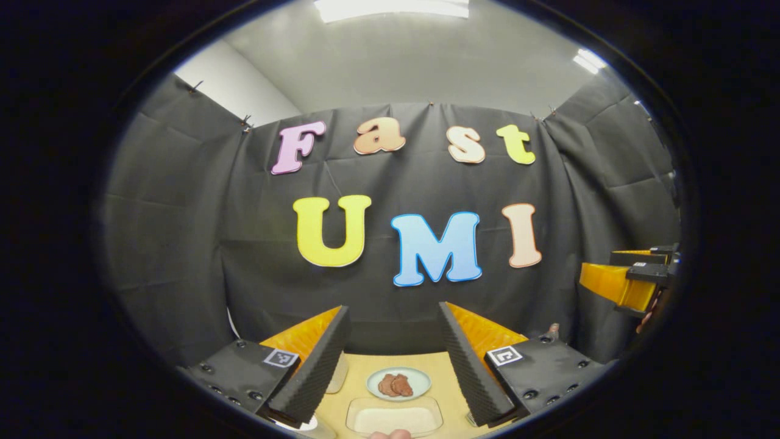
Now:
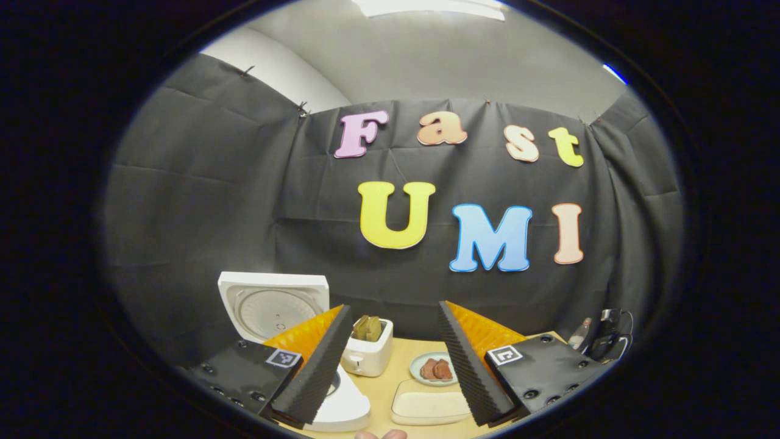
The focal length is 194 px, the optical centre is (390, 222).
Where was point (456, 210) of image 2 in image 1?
[394, 221]
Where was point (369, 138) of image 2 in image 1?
[305, 151]
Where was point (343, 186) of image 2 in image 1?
[281, 203]
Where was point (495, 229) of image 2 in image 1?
[439, 238]
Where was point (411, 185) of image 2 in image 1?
[345, 199]
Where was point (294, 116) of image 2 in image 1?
[237, 132]
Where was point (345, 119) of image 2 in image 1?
[283, 133]
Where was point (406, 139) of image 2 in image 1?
[342, 149]
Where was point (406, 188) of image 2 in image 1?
[340, 202]
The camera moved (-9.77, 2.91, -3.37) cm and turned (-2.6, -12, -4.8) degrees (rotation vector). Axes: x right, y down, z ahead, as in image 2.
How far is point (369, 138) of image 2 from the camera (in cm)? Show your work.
In image 1: (305, 151)
Lens distortion: too large to triangulate
Estimated depth ~ 96.4 cm
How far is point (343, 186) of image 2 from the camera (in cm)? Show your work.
In image 1: (281, 203)
Lens distortion: too large to triangulate
Estimated depth ~ 94.8 cm
